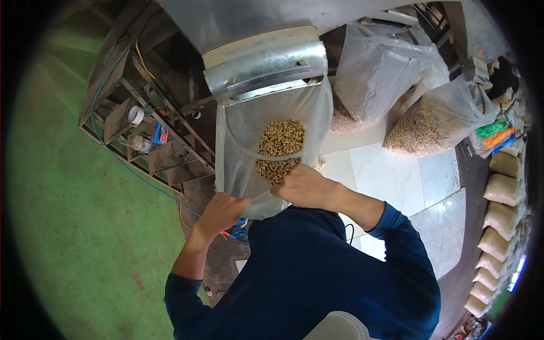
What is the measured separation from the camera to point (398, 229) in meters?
0.28

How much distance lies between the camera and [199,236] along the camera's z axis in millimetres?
351

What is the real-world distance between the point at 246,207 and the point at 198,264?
0.599ft

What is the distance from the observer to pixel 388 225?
0.972 feet

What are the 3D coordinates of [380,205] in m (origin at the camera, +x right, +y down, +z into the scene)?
(0.231, 0.075, 0.318)

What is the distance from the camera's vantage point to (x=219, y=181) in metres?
0.44

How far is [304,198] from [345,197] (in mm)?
82

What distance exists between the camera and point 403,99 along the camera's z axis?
1.31m

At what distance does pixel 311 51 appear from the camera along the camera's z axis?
35.1 centimetres

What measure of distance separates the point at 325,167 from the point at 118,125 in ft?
5.04

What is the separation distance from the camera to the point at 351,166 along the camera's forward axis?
4.618 ft

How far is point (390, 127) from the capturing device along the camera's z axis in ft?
4.54

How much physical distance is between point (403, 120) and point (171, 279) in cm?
174.5

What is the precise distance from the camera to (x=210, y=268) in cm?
152.6

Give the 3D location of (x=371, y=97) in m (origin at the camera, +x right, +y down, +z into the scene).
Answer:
(0.509, -0.380, 0.746)

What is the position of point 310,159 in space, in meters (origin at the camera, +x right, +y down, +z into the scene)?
(0.087, -0.025, 0.399)

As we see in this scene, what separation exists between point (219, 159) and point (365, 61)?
0.72 metres

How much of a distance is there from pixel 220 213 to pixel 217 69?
349mm
